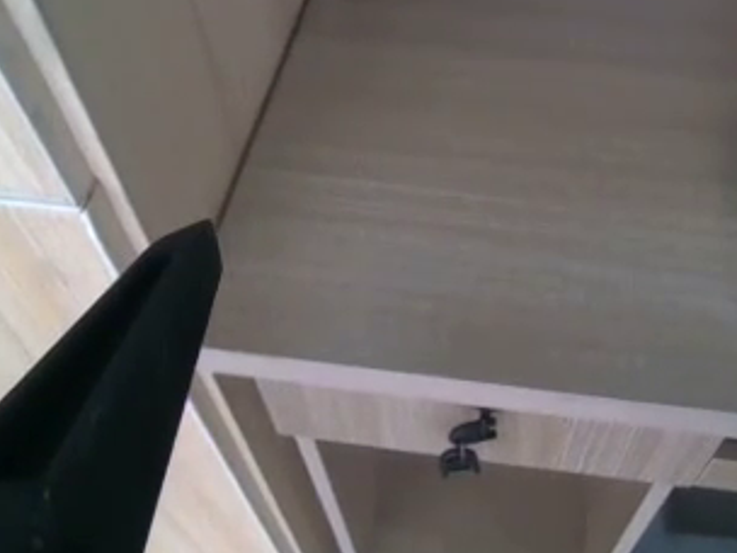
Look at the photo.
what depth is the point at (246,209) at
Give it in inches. Depth: 20.1 inches.
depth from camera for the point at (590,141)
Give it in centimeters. Its depth is about 51.9 centimeters.
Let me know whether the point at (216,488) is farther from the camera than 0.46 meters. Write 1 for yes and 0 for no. 1
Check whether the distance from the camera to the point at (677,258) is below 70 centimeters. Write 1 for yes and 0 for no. 1
